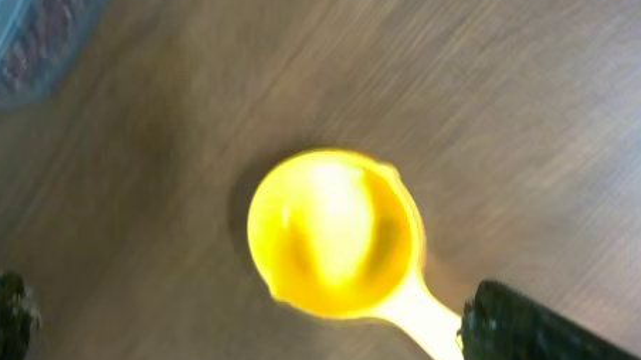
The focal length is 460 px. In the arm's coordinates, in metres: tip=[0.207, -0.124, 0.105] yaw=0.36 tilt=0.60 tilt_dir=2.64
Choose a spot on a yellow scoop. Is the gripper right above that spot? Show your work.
Yellow scoop: at (333, 218)
Going straight down, the gripper lands at: (359, 216)
Gap right in the picture ≈ -0.011 m
Gap up in the picture ≈ -0.002 m
Picture right, in the arm's axes = (cos(yaw), sin(yaw)) = (cos(0.36), sin(0.36)) = (0.936, 0.352)
Picture up, in the arm's axes = (-sin(yaw), cos(yaw)) = (-0.352, 0.936)
Move = gap right · picture right + gap up · picture up = -0.011 · (0.936, 0.352) + (-0.002) · (-0.352, 0.936) = (-0.010, -0.006) m
New position = tip + move = (0.207, -0.124) + (-0.010, -0.006) = (0.197, -0.130) m
Length of the move = √((-0.010)² + (-0.006)²) = 0.012 m
Lined up (within 0.02 m)? 0.012 < 0.02, so yes
